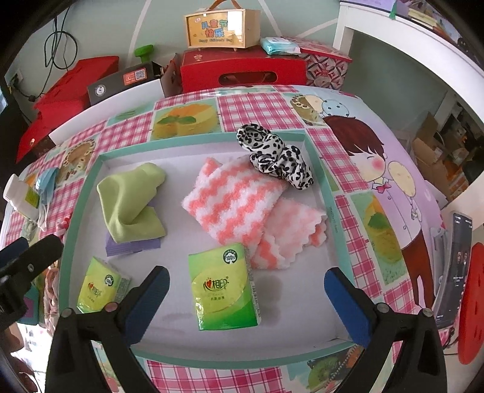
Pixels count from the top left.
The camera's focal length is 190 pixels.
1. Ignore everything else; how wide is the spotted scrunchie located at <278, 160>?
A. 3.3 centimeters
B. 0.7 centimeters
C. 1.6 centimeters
A
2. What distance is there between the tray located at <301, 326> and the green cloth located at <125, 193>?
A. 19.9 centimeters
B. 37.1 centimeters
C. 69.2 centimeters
A
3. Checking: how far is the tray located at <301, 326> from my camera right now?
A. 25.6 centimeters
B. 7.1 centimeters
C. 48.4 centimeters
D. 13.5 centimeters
D
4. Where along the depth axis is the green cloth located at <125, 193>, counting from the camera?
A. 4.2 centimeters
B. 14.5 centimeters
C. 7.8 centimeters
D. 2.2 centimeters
B
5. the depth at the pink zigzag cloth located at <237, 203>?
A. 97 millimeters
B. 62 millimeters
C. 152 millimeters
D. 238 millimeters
C
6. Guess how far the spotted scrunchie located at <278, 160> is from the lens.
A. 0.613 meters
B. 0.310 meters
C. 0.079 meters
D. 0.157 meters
D
